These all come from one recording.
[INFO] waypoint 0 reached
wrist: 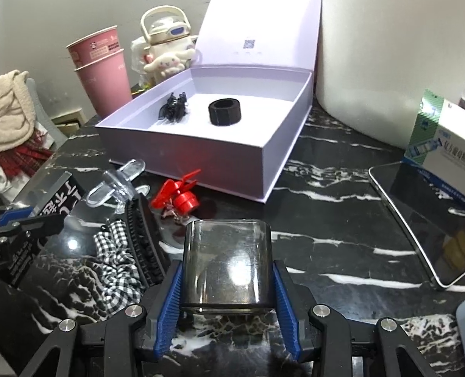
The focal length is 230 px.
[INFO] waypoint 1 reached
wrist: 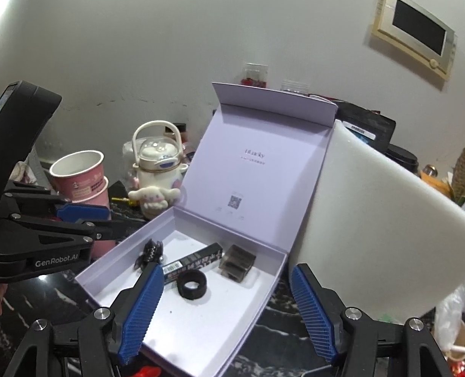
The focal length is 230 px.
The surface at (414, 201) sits 162 millimetres from the camera.
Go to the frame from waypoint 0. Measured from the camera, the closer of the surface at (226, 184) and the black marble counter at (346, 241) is the black marble counter at (346, 241).
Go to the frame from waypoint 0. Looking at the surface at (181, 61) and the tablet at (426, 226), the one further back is the surface at (181, 61).
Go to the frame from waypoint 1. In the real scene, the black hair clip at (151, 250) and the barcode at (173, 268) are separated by 52 millimetres, point to point.
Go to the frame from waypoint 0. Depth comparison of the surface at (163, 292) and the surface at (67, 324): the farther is the surface at (163, 292).
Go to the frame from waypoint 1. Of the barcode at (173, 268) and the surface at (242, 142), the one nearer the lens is the barcode at (173, 268).
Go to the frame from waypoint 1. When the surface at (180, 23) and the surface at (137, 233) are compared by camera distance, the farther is the surface at (180, 23).
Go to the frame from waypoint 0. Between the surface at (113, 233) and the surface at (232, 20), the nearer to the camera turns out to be the surface at (113, 233).
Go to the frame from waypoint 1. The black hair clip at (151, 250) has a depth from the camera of 350 millimetres.
